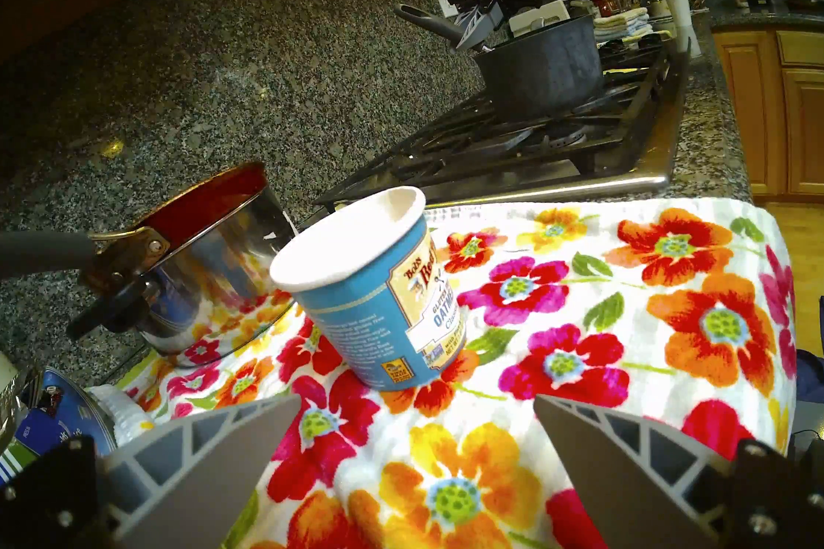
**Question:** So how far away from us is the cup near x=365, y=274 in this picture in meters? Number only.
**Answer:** 0.147

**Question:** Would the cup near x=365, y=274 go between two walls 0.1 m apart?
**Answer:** Yes

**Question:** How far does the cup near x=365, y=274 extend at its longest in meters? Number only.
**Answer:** 0.112

